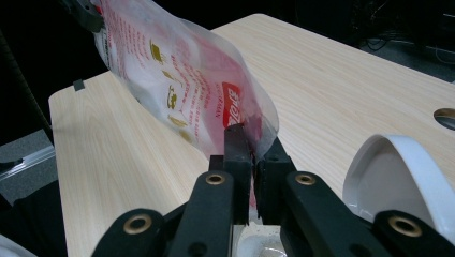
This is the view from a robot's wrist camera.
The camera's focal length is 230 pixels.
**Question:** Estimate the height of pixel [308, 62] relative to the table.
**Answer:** 0.0 centimeters

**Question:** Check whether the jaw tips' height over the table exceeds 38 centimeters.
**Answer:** no

